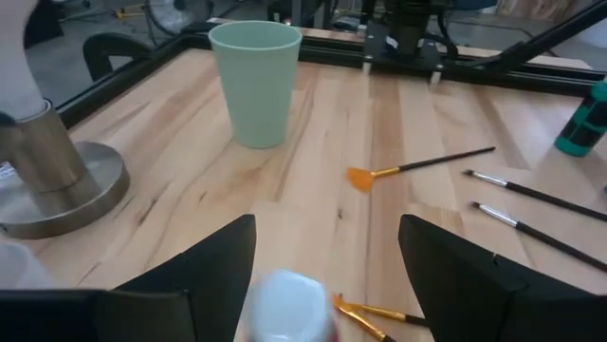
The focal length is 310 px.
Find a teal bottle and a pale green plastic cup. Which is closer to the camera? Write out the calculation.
Teal bottle: at (584, 129), depth ≈ 32.6 cm
Pale green plastic cup: at (245, 66), depth ≈ 25.2 cm
Compare the depths: 25.2 < 32.6
Closer: pale green plastic cup
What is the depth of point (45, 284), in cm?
15.3
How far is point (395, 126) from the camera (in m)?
0.37
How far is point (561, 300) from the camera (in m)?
0.05
